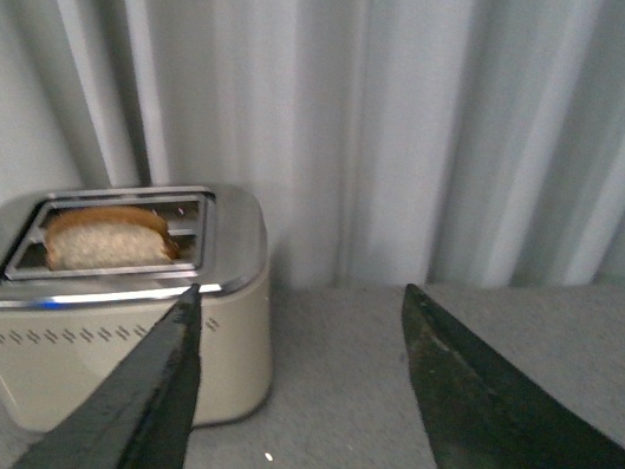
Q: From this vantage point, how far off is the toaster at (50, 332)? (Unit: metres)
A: It's roughly 0.347 m from the lens.
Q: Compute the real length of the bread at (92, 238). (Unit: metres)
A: About 0.091 m, I think.
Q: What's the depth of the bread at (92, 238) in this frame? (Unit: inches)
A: Approximately 13.7 in.
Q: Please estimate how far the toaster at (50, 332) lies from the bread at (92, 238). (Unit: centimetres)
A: I get 7.7 cm.
